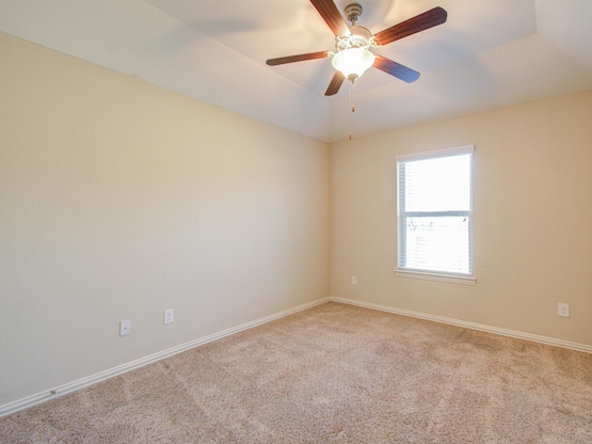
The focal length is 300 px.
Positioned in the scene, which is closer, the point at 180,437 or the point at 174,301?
the point at 180,437

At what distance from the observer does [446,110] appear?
3141 mm

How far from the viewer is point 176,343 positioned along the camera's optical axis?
2.72 m

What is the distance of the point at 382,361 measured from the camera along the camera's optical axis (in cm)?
244

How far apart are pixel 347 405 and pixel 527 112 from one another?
3025mm

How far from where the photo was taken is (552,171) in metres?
2.66

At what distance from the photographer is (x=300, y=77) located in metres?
2.99

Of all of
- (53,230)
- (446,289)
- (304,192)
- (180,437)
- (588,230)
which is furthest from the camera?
(304,192)

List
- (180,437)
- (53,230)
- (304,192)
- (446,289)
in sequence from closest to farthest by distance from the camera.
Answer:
1. (180,437)
2. (53,230)
3. (446,289)
4. (304,192)

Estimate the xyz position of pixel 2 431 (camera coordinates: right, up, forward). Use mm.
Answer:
(-1588, -1139, 1740)

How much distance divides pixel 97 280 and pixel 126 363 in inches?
27.1

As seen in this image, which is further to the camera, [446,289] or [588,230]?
[446,289]

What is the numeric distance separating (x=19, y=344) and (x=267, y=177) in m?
2.43

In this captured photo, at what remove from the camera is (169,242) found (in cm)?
268

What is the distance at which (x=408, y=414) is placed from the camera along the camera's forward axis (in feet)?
5.74

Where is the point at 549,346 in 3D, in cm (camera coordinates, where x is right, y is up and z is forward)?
(229, -112, 262)

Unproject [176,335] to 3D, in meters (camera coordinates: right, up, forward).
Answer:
(-1.04, -1.00, 2.72)

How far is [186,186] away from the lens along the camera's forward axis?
2.79 m

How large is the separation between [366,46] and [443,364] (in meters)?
2.38

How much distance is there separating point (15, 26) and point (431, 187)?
3676 millimetres

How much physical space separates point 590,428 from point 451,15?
265 cm

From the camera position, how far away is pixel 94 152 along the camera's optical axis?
89.1 inches

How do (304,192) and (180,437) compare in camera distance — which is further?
(304,192)
